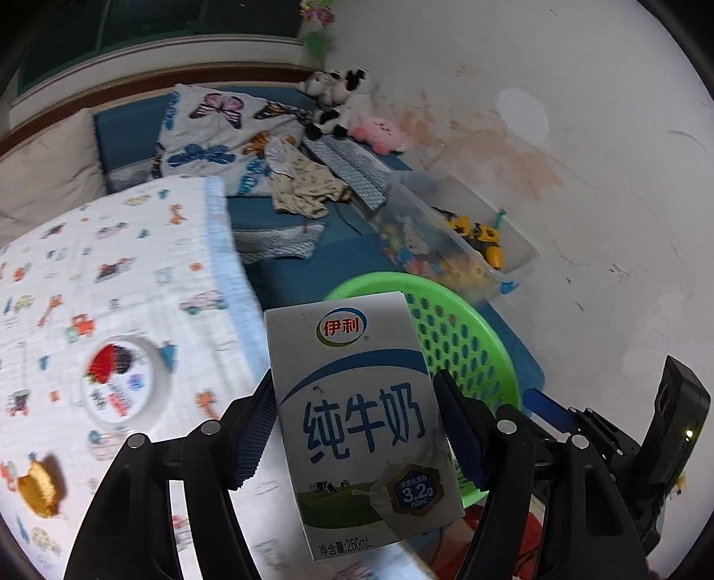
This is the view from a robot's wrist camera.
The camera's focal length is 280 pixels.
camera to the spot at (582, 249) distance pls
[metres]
0.575 metres
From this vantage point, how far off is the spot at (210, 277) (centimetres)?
26.8 centimetres
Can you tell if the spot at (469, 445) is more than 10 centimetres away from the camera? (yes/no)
No
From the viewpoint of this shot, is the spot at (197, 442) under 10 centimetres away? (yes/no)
Yes
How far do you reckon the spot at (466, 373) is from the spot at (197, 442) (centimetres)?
37.0 centimetres
